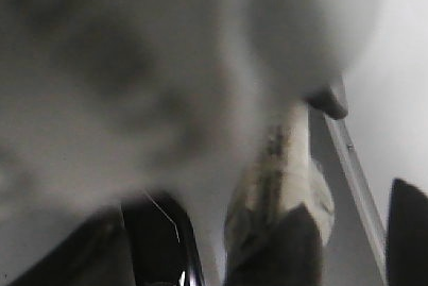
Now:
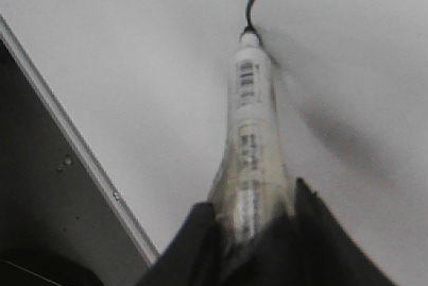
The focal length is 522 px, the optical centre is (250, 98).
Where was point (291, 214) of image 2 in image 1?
on the gripper
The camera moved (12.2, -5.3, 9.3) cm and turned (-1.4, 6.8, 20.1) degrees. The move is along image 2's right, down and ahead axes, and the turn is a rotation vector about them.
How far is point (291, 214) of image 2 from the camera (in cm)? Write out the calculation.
Same point in image 1: it moves with the camera, so can't triangulate
Depth by eye: about 10.6 cm
